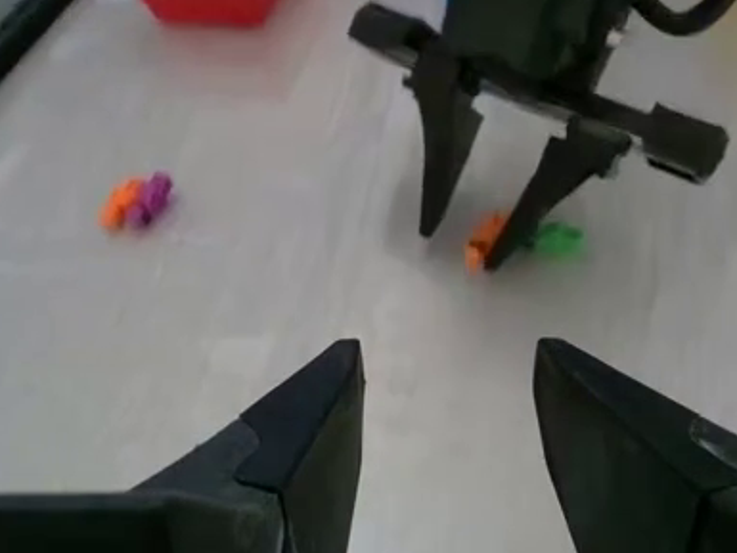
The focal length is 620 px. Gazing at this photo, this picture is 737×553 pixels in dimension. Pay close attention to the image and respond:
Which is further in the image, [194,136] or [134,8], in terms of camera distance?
[134,8]

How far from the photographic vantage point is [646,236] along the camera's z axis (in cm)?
32.6

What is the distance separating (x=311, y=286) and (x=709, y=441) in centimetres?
27.1

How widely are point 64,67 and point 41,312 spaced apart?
240 mm

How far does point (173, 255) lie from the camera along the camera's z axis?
1.162 feet

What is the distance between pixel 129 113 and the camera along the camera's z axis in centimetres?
43.8

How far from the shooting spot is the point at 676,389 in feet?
0.900

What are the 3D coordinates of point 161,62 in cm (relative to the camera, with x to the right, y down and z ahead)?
(-15.7, -16.3, 47.2)

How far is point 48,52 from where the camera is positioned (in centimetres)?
49.9

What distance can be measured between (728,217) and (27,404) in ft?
1.215

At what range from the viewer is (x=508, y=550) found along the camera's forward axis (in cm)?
24.0

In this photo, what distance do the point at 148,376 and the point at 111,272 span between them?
0.249 feet

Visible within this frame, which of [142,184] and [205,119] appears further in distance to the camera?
[205,119]

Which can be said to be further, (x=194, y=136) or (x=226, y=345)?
(x=194, y=136)

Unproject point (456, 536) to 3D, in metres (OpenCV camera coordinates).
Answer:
(0.035, 0.103, 0.245)

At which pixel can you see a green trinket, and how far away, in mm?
(558,240), 321 mm

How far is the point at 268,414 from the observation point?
0.078m

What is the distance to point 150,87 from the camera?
0.455 meters
